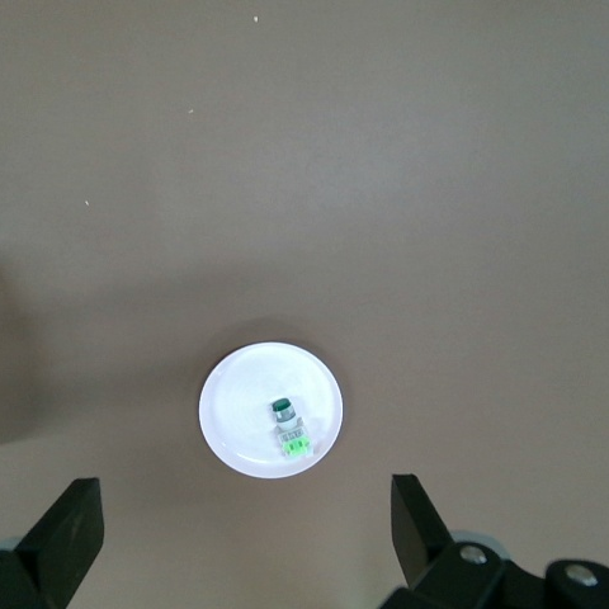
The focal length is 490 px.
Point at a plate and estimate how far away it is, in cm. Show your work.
Pixel: (264, 373)
Endpoints: (199, 410), (341, 410)
Size in the image = 341 - 199 = 142 px
Physical size ≈ 18.4 cm
Distance from the camera = focal length * physical size / size in the image = 490 * 18.4 / 142 = 63.5 cm
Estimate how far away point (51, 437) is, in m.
0.65
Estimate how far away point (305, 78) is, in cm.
58.0
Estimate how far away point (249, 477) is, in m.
0.67
